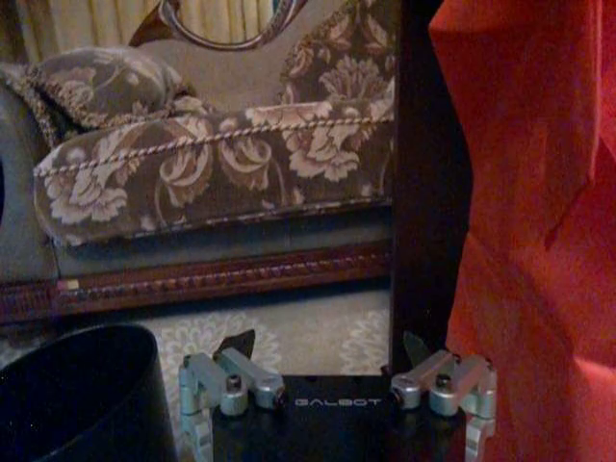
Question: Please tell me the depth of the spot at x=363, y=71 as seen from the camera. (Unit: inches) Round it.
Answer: The camera is 54 in from the spot at x=363, y=71.

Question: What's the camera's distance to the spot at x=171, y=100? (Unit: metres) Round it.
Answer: About 1.24 m from the camera.

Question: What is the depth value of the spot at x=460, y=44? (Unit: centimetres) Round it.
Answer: The spot at x=460, y=44 sits about 23 cm away.

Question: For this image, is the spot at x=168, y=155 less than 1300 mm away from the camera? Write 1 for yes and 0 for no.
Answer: 1

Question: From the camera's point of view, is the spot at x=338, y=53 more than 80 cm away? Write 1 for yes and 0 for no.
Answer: 1

